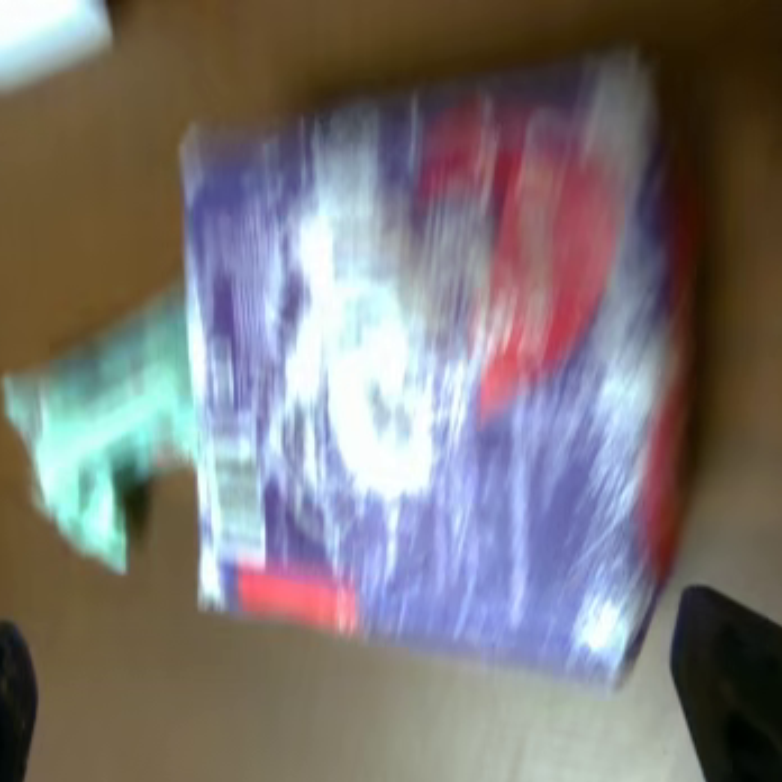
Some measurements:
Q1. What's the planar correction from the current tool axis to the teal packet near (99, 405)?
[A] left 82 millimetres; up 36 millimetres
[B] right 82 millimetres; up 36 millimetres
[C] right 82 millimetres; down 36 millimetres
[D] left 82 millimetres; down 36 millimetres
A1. D

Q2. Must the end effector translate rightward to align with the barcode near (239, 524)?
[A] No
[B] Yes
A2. A

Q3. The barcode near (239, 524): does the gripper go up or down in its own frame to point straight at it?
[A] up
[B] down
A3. B

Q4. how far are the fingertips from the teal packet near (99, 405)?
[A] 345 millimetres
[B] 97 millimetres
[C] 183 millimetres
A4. C

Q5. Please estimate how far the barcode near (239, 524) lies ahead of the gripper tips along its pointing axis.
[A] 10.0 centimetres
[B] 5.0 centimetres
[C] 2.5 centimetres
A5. A

